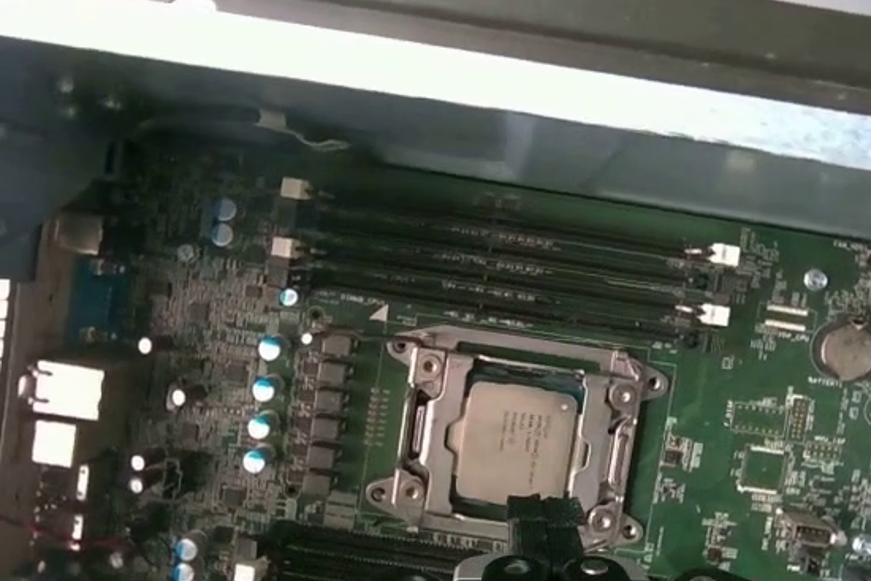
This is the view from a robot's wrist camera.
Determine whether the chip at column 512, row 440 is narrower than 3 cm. No.
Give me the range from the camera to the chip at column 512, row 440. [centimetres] The chip at column 512, row 440 lies at roughly 22.6 cm from the camera.
